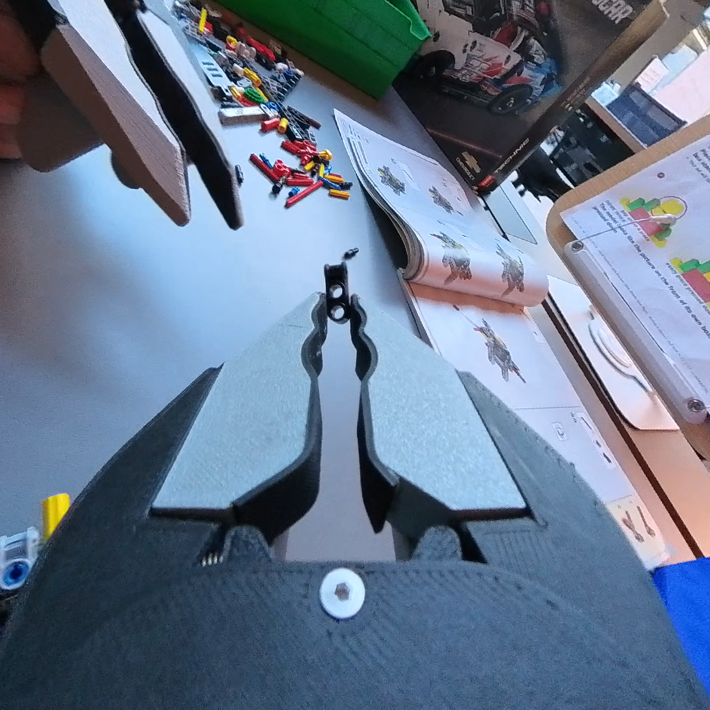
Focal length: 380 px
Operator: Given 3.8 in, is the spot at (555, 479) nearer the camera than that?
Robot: yes
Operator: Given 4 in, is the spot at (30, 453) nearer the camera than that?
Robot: no
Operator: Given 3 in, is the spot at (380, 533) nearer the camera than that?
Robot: no
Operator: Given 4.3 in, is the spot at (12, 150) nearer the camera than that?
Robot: no
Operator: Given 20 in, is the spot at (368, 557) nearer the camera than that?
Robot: yes
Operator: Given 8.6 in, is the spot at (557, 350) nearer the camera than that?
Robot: no
